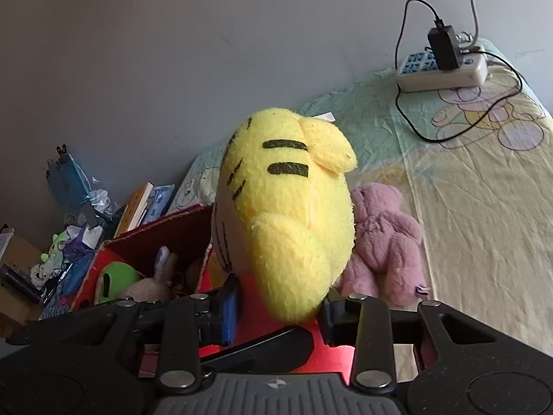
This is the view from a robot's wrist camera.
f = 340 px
Along the camera's depth axis, the white power strip relative to the yellow plush is farther.
If the robot picked up the white power strip, it would carry it to the yellow plush by moving it to the left in the frame.
